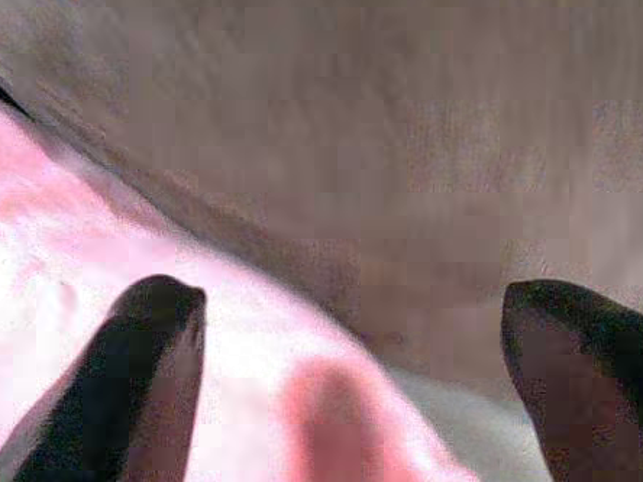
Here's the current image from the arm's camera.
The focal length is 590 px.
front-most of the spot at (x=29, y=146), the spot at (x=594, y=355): spot at (x=594, y=355)
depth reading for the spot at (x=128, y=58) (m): 0.166
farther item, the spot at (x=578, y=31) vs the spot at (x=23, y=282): spot at (x=23, y=282)
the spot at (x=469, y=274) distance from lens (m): 0.159
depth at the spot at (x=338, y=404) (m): 0.166
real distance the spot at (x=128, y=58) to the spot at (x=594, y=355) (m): 0.144
